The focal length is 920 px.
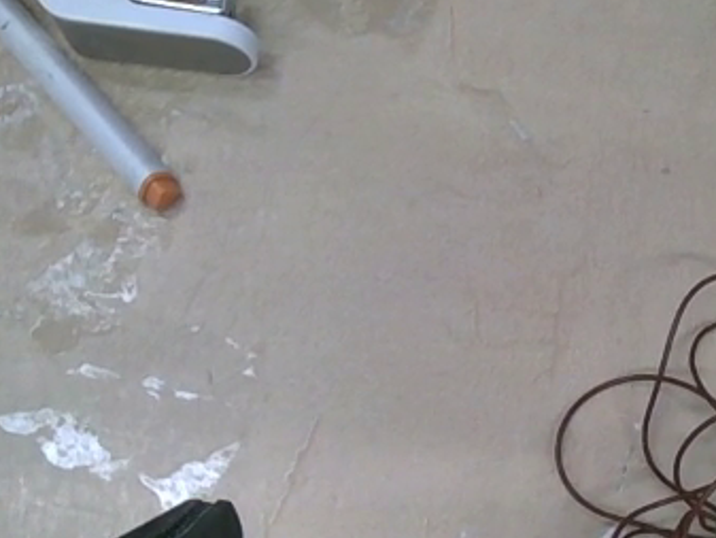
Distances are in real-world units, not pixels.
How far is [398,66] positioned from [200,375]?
124 mm

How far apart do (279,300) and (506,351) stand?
7.6 centimetres

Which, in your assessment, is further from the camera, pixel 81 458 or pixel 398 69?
pixel 398 69

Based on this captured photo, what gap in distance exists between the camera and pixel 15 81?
0.327 m

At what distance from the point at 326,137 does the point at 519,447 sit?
0.402ft

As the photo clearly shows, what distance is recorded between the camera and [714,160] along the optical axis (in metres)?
0.314

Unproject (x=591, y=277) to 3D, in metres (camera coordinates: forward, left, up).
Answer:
(0.306, -0.080, -0.003)

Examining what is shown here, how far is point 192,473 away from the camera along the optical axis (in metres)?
0.295

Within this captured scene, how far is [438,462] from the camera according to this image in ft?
0.960

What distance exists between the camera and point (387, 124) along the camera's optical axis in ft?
1.052

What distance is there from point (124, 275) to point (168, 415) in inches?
1.87

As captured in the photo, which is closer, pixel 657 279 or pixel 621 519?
pixel 621 519

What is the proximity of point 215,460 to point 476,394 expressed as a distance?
0.281 feet

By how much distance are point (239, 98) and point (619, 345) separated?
0.499ft

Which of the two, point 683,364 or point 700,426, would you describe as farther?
point 683,364

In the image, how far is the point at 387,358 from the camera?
0.301 metres

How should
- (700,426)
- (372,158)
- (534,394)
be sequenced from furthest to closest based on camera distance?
(372,158)
(534,394)
(700,426)

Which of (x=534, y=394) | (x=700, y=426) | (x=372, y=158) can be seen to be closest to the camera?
(x=700, y=426)

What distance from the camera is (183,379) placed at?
302 mm

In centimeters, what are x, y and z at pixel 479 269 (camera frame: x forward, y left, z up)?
(30.8, -4.1, 0.0)

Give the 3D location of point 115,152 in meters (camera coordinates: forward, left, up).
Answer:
(0.310, 0.074, 0.036)

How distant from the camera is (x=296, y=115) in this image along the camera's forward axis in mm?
322

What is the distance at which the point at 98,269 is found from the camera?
0.312 metres
